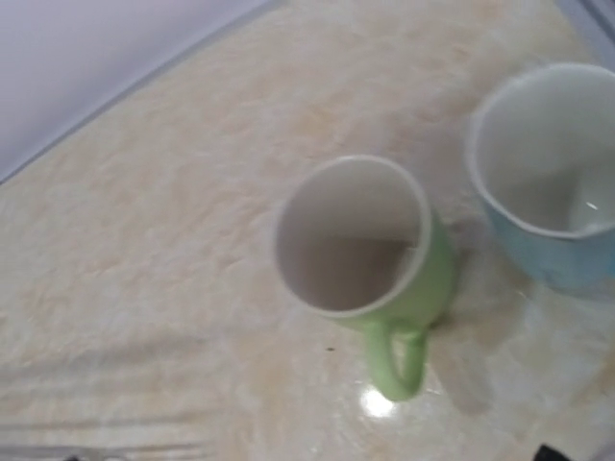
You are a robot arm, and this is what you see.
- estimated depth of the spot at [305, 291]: 23.6 centimeters
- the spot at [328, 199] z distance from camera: 25.5 centimeters
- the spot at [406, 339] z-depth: 27.6 centimeters
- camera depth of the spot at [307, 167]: 38.2 centimeters
